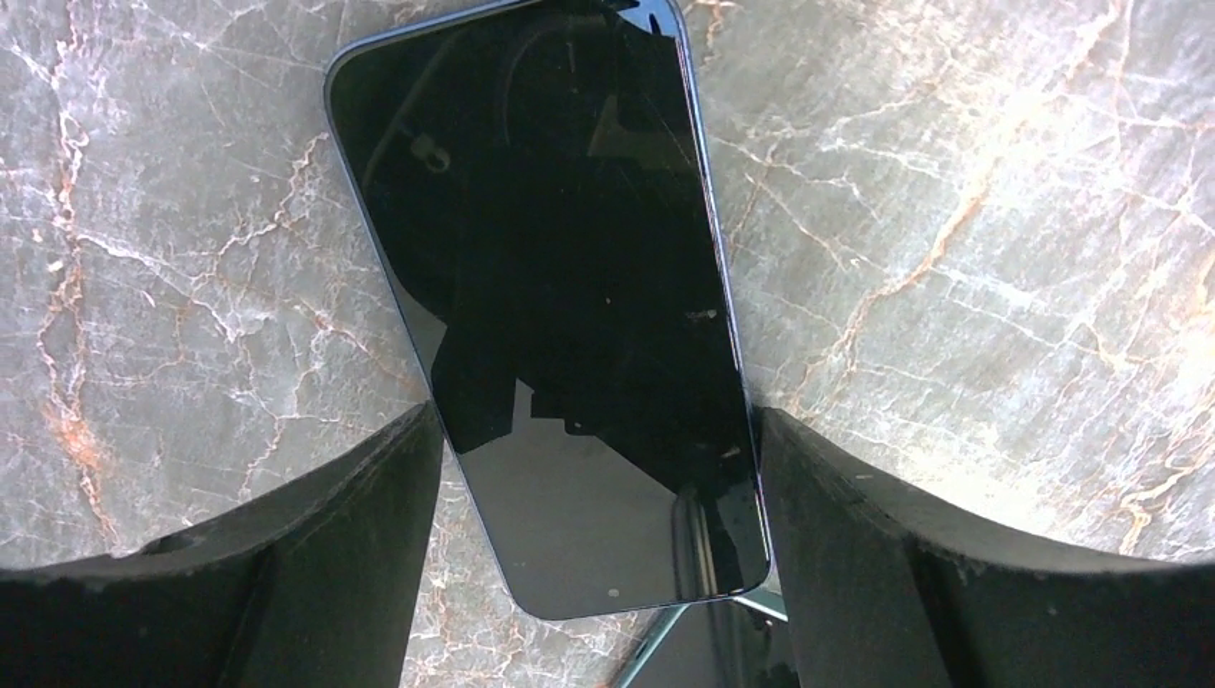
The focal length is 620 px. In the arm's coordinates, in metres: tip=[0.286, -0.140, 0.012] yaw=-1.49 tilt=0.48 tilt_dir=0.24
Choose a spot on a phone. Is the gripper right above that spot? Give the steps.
Phone: at (516, 118)
Going straight down, the gripper lands at: (609, 423)
Offset right in the picture ≈ -0.018 m
Offset up in the picture ≈ 0.069 m
Picture right, in the arm's axes = (cos(yaw), sin(yaw)) = (cos(-1.49), sin(-1.49)) = (0.081, -0.997)
Picture up, in the arm's axes = (-sin(yaw), cos(yaw)) = (0.997, 0.081)
Move = offset right × picture right + offset up × picture up = -0.018 × (0.081, -0.997) + 0.069 × (0.997, 0.081) = (0.067, 0.024) m
Goal = tip + move = (0.286, -0.140) + (0.067, 0.024) = (0.353, -0.116) m
Distance to move = √(0.067² + 0.024²) = 0.071 m
Lined up (within 0.02 m)? 0.071 ≥ 0.02, so no
